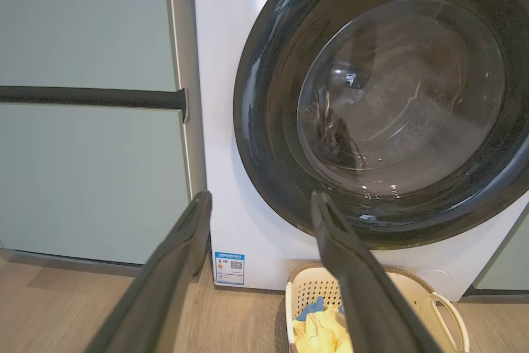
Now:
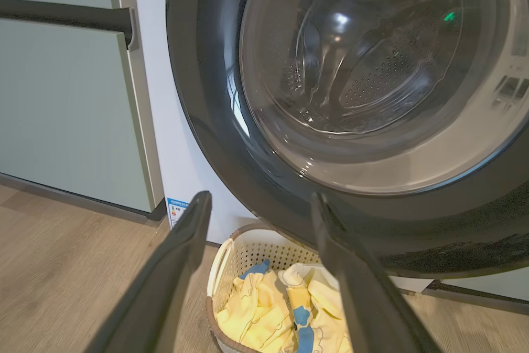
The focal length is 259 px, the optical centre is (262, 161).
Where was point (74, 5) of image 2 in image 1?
[133, 91]
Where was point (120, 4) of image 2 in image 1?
[180, 87]
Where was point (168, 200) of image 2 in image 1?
[215, 254]
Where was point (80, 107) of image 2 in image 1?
[131, 179]
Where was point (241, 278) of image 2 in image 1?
[300, 319]
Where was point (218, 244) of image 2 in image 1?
[265, 289]
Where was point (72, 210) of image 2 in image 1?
[105, 279]
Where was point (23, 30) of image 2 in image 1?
[75, 115]
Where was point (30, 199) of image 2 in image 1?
[58, 275]
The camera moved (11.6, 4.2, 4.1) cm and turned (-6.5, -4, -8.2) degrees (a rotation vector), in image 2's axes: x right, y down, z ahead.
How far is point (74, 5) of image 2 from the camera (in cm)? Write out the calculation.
Match in image 1: (133, 91)
Lens distortion: too large to triangulate
Depth by eye ≈ 35.4 cm
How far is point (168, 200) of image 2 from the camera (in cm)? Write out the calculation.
Match in image 1: (215, 254)
Lens distortion: small
With the camera's turn undone = (215, 254) rotated by (6.5, 4, 8.2) degrees = (224, 215)
Shift in x = 224 - 168 = 56 px
Pixels from centre = 224 - 262 = -38 px
Depth = (focal length × move right - pixels from centre × move ahead) / shift = (259 × 11.6 - (-38) × 4.1) / 56 = (3004.4 - (-155.8)) / 56 = 3160.2 / 56 = 56.4 cm
